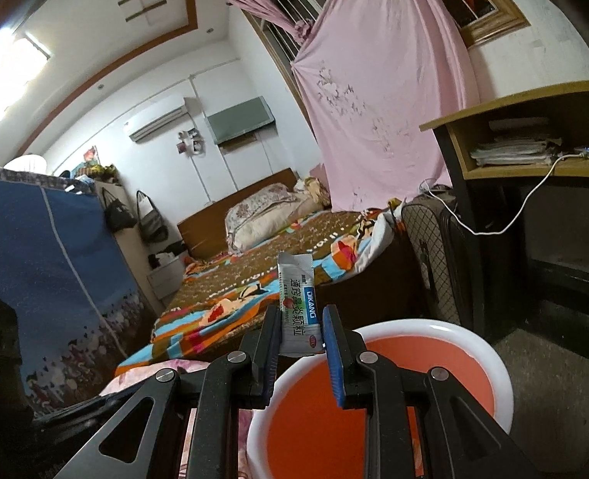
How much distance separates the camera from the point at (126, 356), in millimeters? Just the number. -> 1041
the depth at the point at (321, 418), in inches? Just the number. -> 9.6
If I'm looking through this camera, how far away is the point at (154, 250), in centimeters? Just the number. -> 232.6
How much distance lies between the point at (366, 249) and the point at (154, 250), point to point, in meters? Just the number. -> 2.407
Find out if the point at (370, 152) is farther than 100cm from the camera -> Yes
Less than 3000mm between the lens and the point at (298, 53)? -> Yes
